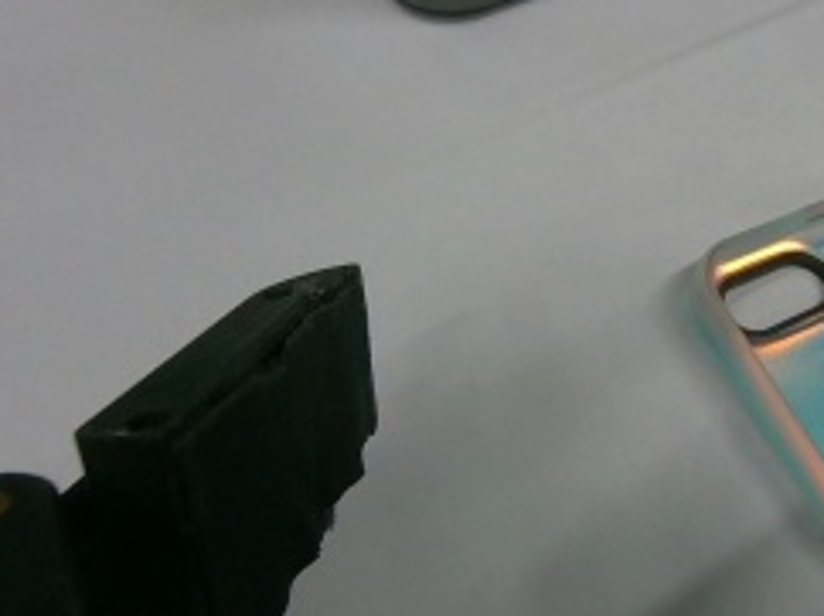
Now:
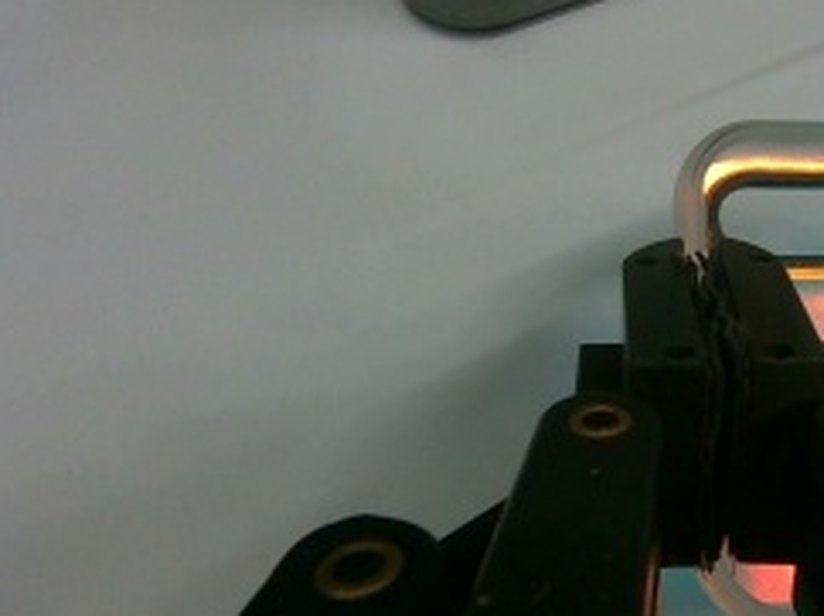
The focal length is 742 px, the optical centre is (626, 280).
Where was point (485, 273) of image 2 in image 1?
[472, 218]
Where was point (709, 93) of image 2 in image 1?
[670, 61]
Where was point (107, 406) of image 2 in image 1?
[133, 341]
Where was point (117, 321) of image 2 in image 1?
[139, 270]
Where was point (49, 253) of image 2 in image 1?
[75, 215]
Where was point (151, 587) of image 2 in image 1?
hidden
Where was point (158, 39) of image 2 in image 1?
[166, 32]
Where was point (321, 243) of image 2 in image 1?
[322, 198]
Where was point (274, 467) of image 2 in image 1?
hidden
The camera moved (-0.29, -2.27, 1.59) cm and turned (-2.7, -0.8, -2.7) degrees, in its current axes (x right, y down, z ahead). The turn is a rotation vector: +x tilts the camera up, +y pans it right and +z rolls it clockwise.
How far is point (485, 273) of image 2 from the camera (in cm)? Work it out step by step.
Match in image 1: (472, 218)
Lens distortion: small
Corrected for the turn = (472, 218) rotated by (2.7, 0.8, 2.7) degrees = (486, 176)
Shift in y = 176 - 273 = -97 px
Pixels from centre = 176 - 280 = -104 px
Depth = (focal length · move down - pixels from centre · move ahead) / shift = (742 · (-2.27) - (-104) · 1.59) / (-97) = (-1684.34 - (-165.36)) / (-97) = -1518.98 / (-97) = 15.7 cm
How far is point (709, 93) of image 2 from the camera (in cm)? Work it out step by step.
Match in image 1: (670, 61)
Lens distortion: small
Corrected for the turn = (670, 61) rotated by (2.7, 0.8, 2.7) degrees = (692, 25)
Shift in y = 25 - 93 = -68 px
Pixels from centre = 25 - 280 = -255 px
Depth = (focal length · move down - pixels from centre · move ahead) / shift = (742 · (-2.27) - (-255) · 1.59) / (-68) = (-1684.34 - (-405.45)) / (-68) = -1278.89 / (-68) = 18.8 cm
